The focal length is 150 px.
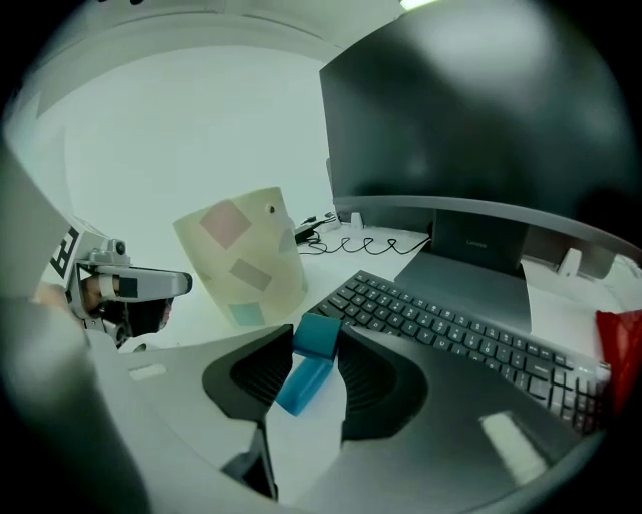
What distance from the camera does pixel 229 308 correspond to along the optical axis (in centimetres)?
18.9

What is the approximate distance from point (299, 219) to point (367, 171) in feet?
1.713

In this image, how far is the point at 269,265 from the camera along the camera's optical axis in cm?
19.0

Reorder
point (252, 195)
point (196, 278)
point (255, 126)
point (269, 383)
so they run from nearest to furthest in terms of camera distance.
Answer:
1. point (269, 383)
2. point (252, 195)
3. point (196, 278)
4. point (255, 126)

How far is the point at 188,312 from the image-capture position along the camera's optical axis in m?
0.268

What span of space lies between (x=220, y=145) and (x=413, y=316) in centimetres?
76.3

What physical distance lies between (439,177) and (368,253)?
0.727 ft

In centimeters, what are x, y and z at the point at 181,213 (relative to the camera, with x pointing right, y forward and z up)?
(-52.9, 45.0, 15.0)

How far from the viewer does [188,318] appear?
249mm

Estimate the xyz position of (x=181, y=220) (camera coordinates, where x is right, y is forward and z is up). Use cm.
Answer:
(-16.0, 13.7, 3.7)

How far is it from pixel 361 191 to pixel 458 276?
220mm

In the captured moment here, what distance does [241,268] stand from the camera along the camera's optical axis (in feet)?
0.561

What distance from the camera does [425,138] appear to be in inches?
5.57

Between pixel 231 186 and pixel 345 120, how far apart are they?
1.650 ft

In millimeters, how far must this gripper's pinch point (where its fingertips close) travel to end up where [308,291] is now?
166

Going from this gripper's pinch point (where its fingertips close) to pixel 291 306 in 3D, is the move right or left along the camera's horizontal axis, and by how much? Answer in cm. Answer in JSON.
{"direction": "left", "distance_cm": 3.7}

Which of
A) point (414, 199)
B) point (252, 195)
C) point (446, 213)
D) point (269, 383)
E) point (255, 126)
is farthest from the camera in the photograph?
point (255, 126)

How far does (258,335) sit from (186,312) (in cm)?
34.7

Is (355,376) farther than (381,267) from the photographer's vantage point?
No

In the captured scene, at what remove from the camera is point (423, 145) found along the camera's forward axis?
14.8 centimetres

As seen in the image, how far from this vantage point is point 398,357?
52 mm

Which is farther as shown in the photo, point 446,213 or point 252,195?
point 446,213

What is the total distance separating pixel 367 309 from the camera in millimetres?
181

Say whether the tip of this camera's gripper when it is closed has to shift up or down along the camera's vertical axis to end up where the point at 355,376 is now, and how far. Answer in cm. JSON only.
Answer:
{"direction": "down", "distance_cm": 2.2}

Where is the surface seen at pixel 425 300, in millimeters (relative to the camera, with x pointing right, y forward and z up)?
(135, 164, -61)

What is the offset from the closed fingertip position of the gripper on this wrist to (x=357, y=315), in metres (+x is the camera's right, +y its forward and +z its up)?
(0.055, 0.071, -0.026)

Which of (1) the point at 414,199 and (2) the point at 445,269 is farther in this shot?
(2) the point at 445,269
